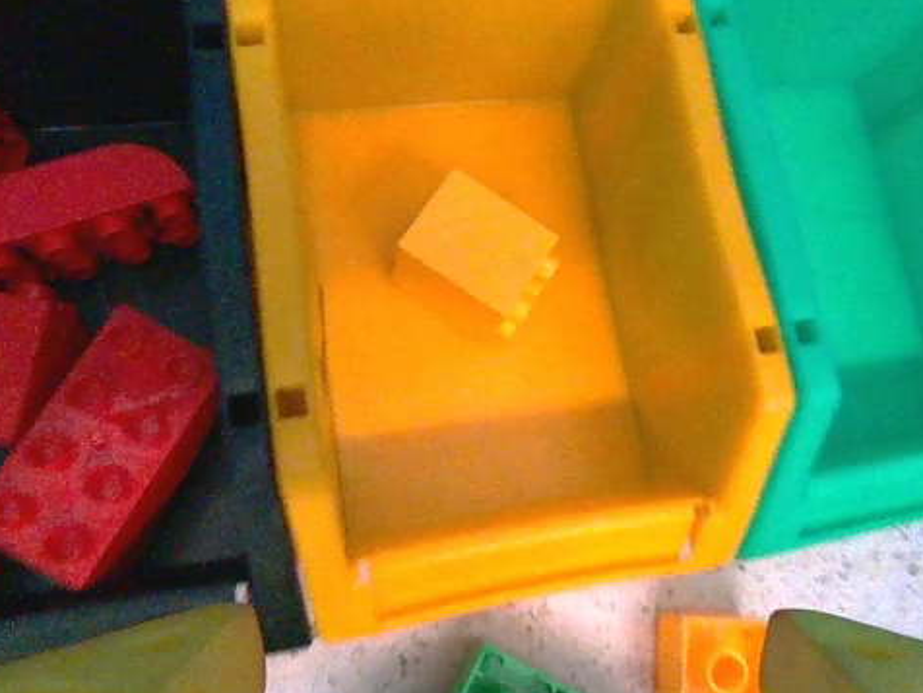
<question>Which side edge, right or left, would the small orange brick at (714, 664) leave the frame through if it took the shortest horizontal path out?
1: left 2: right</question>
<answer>2</answer>
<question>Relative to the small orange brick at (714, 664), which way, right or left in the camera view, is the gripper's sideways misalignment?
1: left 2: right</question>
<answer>1</answer>
